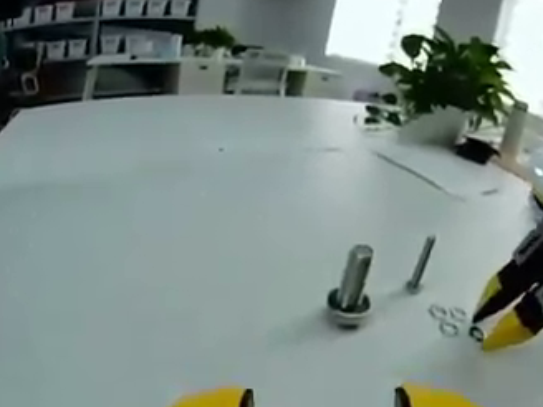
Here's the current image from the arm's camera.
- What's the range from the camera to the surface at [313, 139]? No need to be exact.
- approx. 76 cm
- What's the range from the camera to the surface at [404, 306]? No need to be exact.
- approx. 29 cm
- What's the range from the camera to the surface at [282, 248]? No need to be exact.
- approx. 36 cm
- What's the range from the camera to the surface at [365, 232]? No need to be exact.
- approx. 41 cm
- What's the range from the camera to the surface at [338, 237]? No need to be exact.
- approx. 40 cm
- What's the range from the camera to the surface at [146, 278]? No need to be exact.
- approx. 29 cm
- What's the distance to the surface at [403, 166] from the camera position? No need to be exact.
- approx. 68 cm
